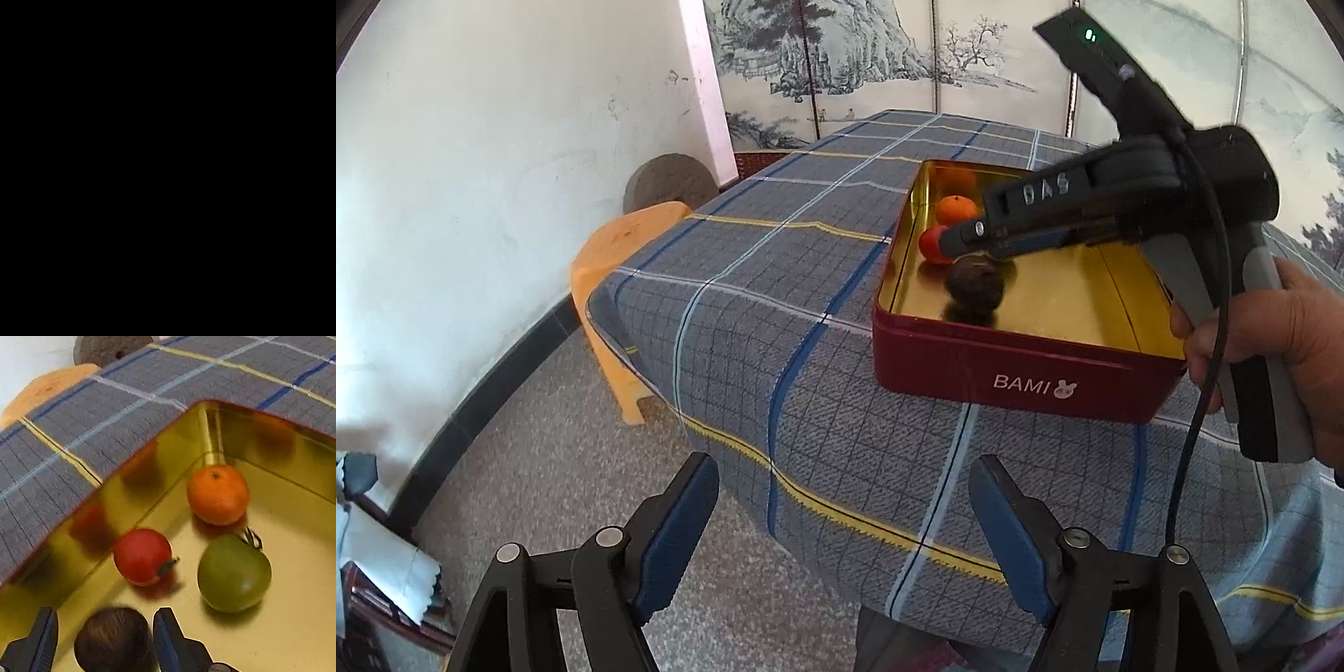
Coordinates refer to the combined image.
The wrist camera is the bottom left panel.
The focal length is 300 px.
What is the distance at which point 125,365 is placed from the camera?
0.37 metres

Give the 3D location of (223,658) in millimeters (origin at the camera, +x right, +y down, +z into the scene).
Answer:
(31, 75, 132)

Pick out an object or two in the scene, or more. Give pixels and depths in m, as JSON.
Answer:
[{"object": "red tomato", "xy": [143, 556], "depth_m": 0.148}, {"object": "dark wrinkled fruit", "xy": [114, 652], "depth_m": 0.113}, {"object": "green tomato", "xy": [234, 580], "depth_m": 0.129}]

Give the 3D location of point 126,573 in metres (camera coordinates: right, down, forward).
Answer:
(-0.021, 0.036, 0.151)

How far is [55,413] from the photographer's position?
1.069 feet

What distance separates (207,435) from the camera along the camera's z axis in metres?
0.20

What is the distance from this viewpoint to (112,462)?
24.0 cm

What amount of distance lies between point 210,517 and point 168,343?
34.1cm

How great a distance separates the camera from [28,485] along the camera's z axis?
243 mm

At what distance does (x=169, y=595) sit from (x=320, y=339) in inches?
17.08

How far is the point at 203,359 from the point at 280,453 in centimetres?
22.3

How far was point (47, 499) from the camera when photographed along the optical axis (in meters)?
0.23

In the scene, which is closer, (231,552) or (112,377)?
(231,552)

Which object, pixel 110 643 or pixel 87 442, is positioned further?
pixel 87 442

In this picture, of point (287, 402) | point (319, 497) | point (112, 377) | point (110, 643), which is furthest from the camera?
point (112, 377)

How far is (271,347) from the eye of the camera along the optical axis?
0.35 meters

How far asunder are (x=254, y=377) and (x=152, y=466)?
0.647 ft

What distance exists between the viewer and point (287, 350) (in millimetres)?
337
